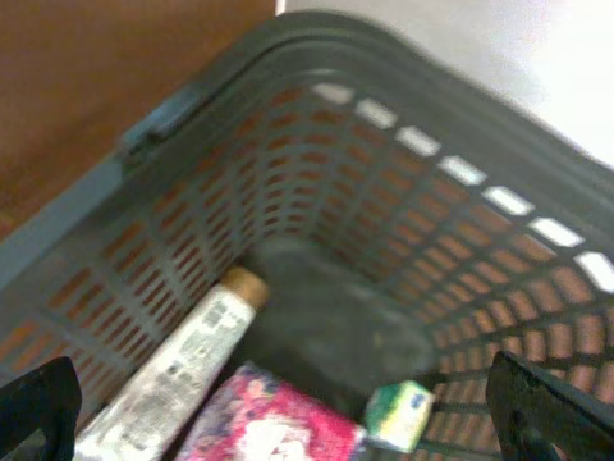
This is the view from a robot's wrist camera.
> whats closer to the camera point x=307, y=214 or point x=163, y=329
point x=163, y=329
